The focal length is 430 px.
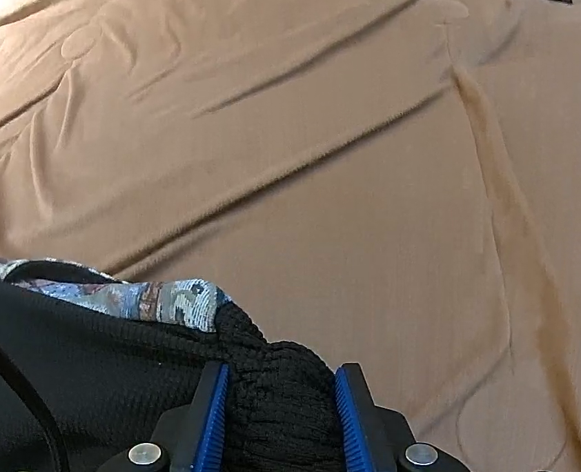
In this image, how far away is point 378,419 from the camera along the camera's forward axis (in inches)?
3.51

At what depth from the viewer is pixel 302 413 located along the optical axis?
10.9 cm

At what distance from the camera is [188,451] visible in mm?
75

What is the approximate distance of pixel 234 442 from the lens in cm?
10.1
